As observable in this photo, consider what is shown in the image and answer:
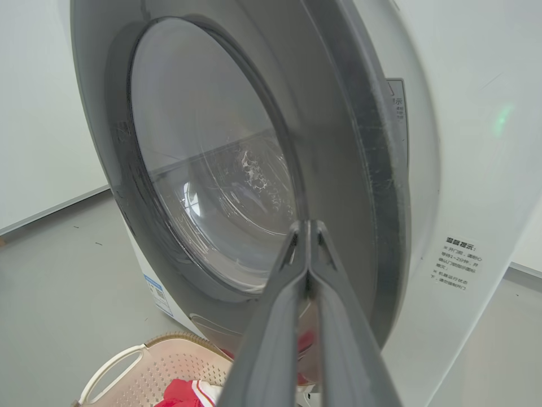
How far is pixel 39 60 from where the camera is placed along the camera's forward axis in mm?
839

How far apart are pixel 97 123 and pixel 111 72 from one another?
0.082 m

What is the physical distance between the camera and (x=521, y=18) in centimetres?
13.2

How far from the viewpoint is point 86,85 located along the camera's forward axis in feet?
1.180

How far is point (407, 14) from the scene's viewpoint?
0.165 meters

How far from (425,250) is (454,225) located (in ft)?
0.106

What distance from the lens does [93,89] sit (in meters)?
0.358

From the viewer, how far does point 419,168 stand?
0.674ft

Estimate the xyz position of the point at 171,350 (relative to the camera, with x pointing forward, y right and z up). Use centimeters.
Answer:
(47.8, -17.3, -25.6)

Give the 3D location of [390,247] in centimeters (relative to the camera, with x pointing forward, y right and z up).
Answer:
(12.8, 5.8, -2.1)

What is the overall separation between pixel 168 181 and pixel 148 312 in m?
0.447

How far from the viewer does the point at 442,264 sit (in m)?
0.208

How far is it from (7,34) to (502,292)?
151.2cm

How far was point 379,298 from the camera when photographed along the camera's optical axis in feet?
0.476

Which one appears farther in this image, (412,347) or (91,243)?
(91,243)

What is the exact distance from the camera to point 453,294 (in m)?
0.212

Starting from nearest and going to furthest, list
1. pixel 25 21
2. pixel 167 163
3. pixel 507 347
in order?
pixel 167 163 < pixel 507 347 < pixel 25 21

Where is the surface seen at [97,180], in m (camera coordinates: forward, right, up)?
(1.081, -0.636, 0.086)

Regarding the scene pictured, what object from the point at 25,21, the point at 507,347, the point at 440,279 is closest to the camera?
the point at 440,279

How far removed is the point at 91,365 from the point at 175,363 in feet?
0.740

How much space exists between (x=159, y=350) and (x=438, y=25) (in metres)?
0.553

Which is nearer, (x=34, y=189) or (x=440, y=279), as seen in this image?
(x=440, y=279)

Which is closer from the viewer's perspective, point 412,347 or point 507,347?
point 412,347
